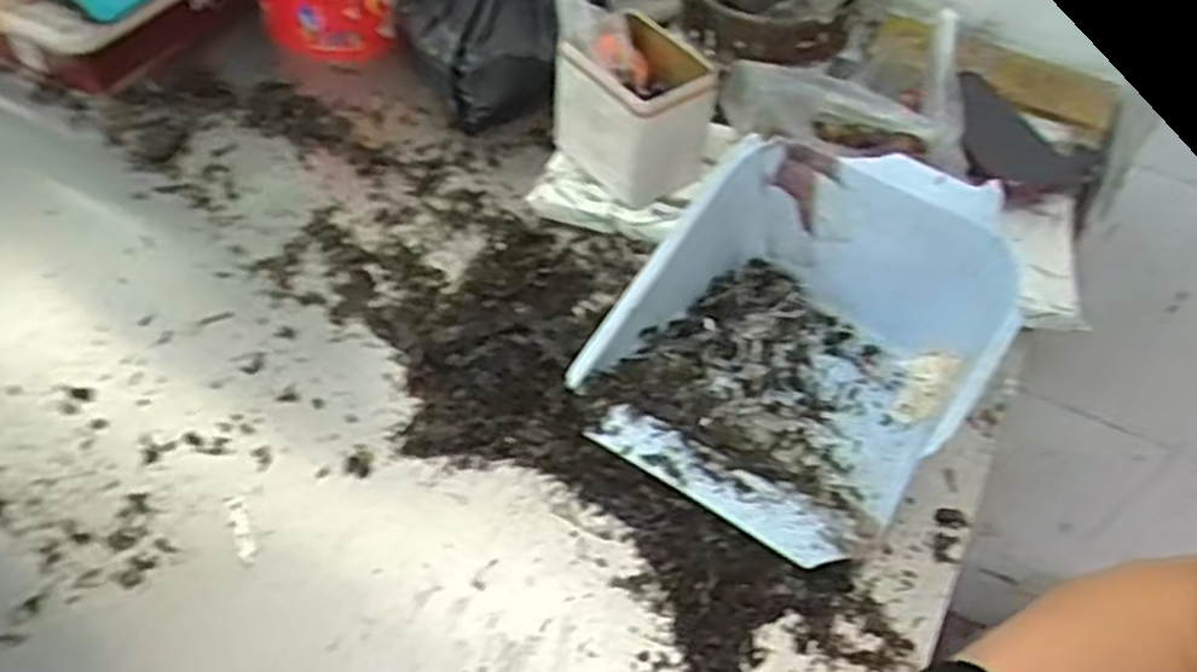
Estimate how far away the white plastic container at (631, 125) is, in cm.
78.0
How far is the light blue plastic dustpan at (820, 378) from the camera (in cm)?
63.7
